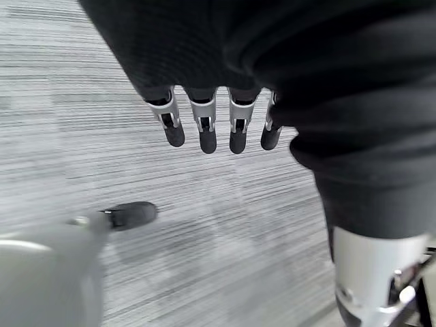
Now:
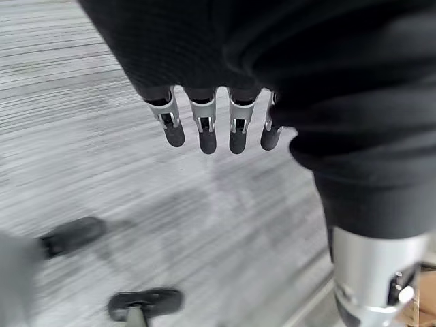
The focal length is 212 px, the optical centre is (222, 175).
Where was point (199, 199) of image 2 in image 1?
[224, 210]
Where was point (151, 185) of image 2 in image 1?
[184, 190]
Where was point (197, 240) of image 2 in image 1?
[218, 251]
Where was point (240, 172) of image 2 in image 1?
[263, 192]
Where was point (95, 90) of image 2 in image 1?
hidden
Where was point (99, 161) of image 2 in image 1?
[145, 162]
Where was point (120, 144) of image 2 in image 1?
[164, 150]
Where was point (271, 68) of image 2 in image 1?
on the gripper
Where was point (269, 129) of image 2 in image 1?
on the gripper
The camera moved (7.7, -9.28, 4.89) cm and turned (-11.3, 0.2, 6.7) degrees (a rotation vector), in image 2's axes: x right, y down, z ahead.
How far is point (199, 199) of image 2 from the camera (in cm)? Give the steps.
In image 1: (224, 210)
Lens distortion: small
Corrected for the turn = (224, 210) rotated by (11.3, -0.2, -6.7) degrees = (225, 168)
Shift in y = 168 − 199 = -31 px
Pixels from centre = 168 − 175 = -7 px
Depth = (focal length × move down − pixels from centre × move ahead) / shift = (212 × (-9.28) − (-7) × 4.89) / (-31) = (-1967.36 − (-34.23)) / (-31) = -1933.13 / (-31) = 62.4 cm
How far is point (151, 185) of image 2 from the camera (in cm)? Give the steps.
In image 1: (184, 190)
Lens distortion: small
Corrected for the turn = (184, 190) rotated by (11.3, -0.2, -6.7) degrees = (183, 153)
Shift in x = 183 − 151 = 32 px
Pixels from centre = 183 − 222 = -39 px
Depth = (focal length × move right − pixels from centre × move ahead) / shift = (212 × 7.7 − (-39) × 4.89) / 32 = (1632.4 − (-190.71)) / 32 = 1823.11 / 32 = 57.0 cm
